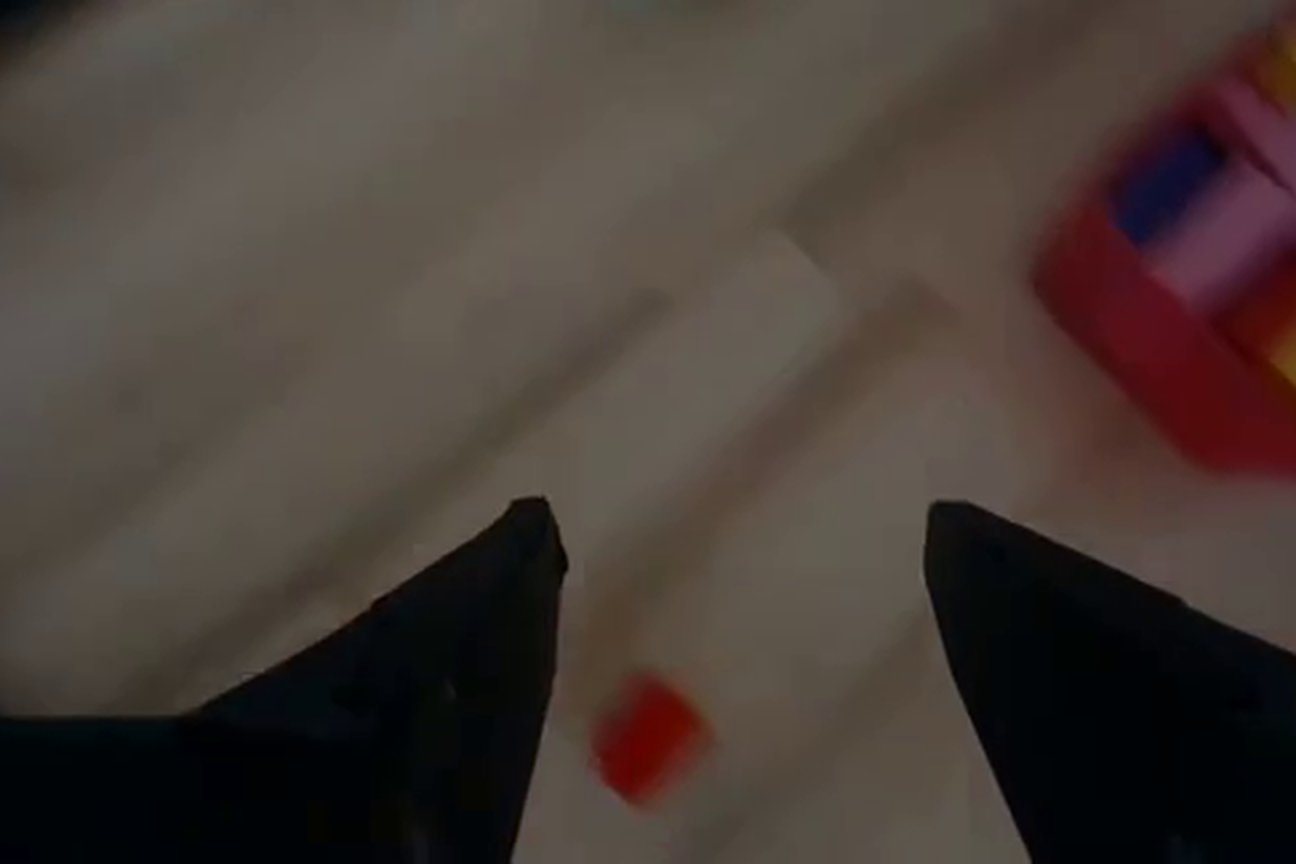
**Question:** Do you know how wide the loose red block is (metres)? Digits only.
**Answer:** 0.035

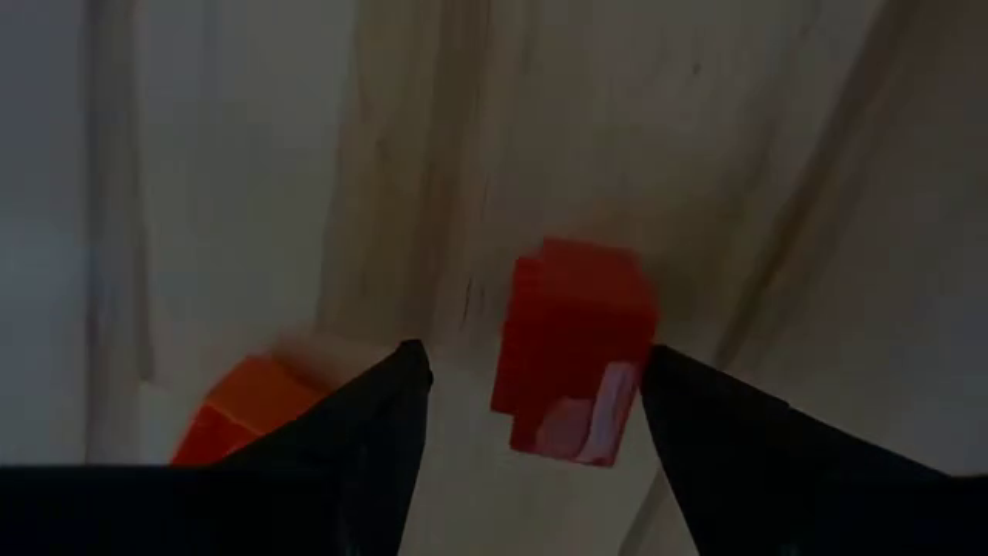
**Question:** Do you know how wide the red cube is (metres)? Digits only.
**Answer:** 0.025

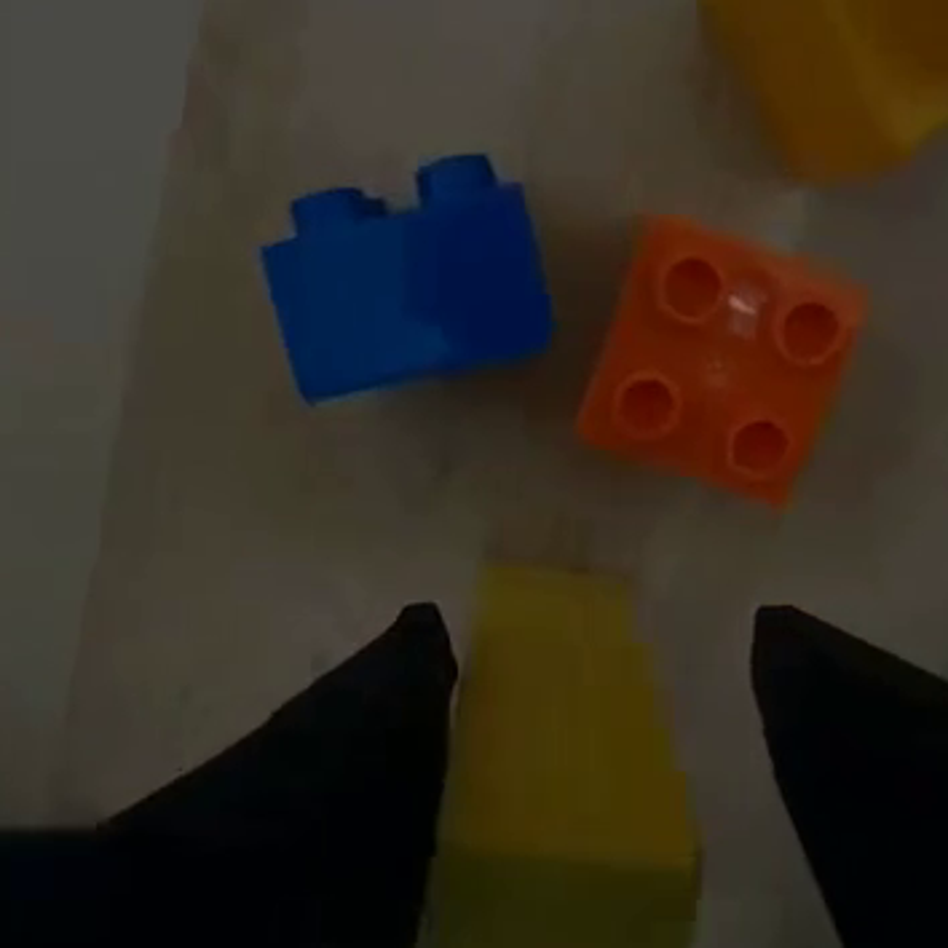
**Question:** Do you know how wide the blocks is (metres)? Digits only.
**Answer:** 0.020

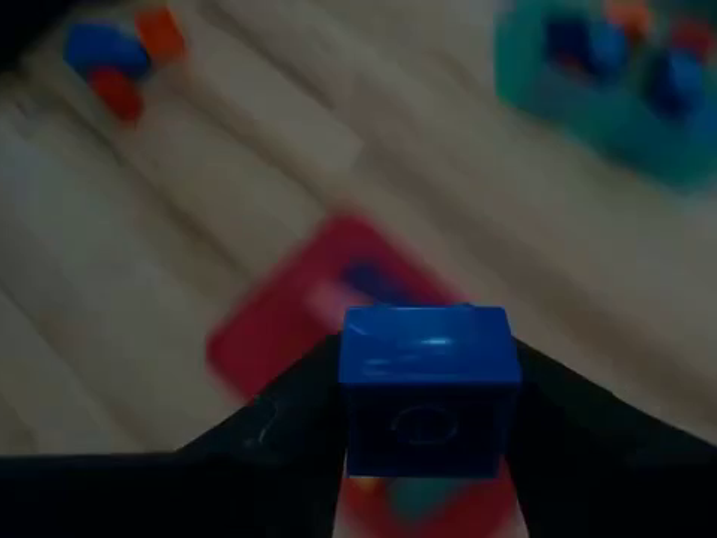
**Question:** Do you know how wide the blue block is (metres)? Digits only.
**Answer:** 0.029

